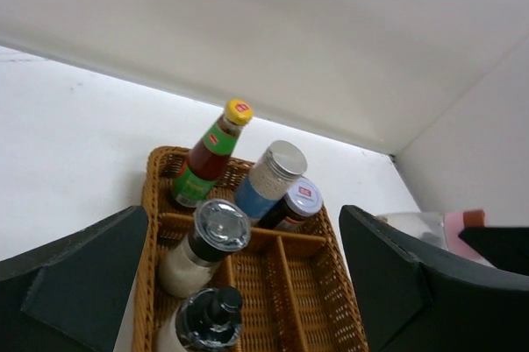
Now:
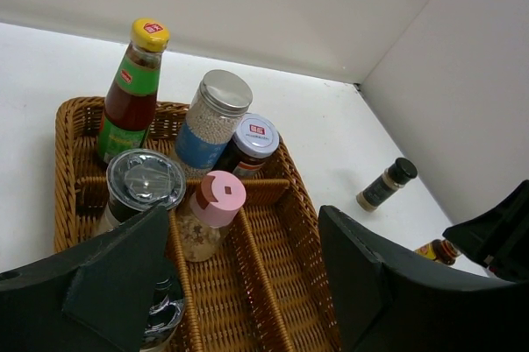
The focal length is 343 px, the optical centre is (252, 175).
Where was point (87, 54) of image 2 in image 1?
[168, 107]
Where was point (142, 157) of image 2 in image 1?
[220, 205]
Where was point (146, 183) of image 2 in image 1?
[221, 227]
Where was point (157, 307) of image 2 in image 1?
[222, 327]
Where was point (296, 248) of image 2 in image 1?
[324, 300]
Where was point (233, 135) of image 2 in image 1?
[285, 194]
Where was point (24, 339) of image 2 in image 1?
on the gripper
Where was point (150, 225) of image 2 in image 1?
on the gripper
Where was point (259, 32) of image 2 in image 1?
[310, 103]
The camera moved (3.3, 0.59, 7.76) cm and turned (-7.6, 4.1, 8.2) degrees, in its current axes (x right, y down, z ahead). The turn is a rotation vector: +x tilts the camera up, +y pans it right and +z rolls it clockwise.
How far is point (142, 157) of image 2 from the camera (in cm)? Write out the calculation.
Match in image 1: (220, 205)
Lens distortion: small
Corrected for the turn = (220, 205) rotated by (7.6, -4.1, -8.2) degrees = (197, 166)
Disparity in x = 197 - 142 = 55 px
Pixels from centre = 197 - 252 = -55 px
Depth = (focal length * move right - pixels from centre * move ahead) / disparity = (343 * 3.3 - (-55) * 7.76) / 55 = (1131.9 - (-426.8)) / 55 = 1558.7 / 55 = 28.3 cm
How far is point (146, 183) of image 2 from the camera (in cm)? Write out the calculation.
Match in image 1: (221, 227)
Lens distortion: small
Corrected for the turn = (221, 227) rotated by (7.6, -4.1, -8.2) degrees = (201, 187)
Disparity in x = 201 - 146 = 55 px
Pixels from centre = 201 - 252 = -51 px
Depth = (focal length * move right - pixels from centre * move ahead) / disparity = (343 * 3.3 - (-51) * 7.76) / 55 = (1131.9 - (-395.76)) / 55 = 1527.66 / 55 = 27.8 cm
